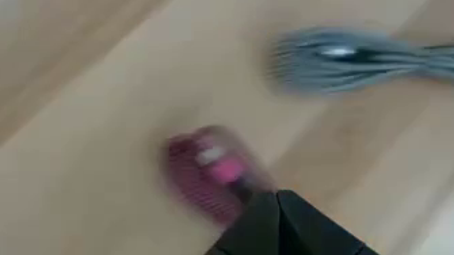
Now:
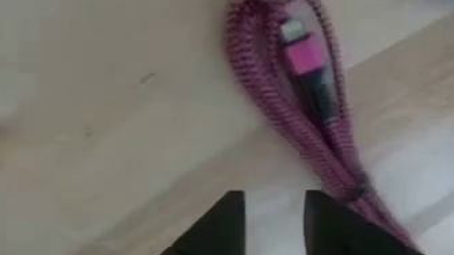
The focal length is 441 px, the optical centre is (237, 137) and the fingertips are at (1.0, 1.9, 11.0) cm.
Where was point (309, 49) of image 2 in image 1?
[229, 163]
